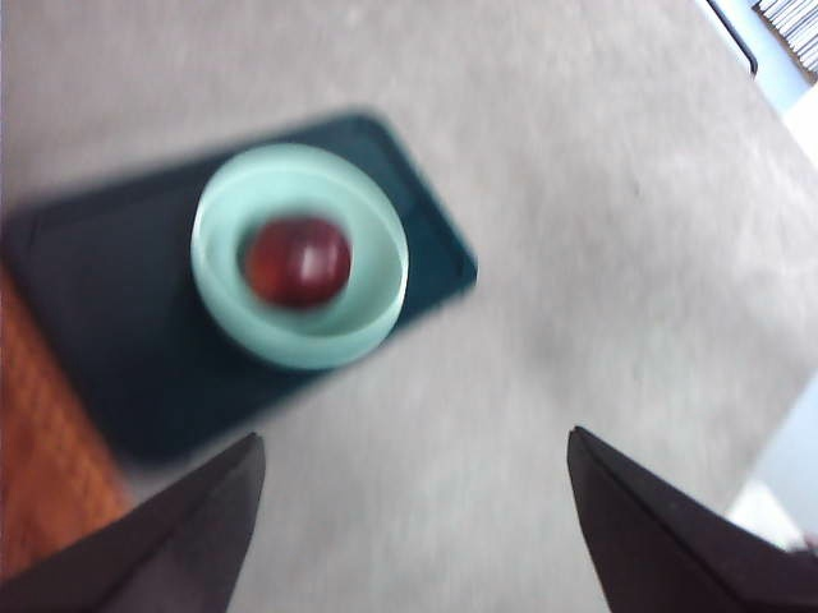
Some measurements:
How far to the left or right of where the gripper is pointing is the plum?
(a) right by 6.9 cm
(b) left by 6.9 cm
(b) left by 6.9 cm
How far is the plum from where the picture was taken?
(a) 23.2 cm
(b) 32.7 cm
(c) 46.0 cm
(b) 32.7 cm
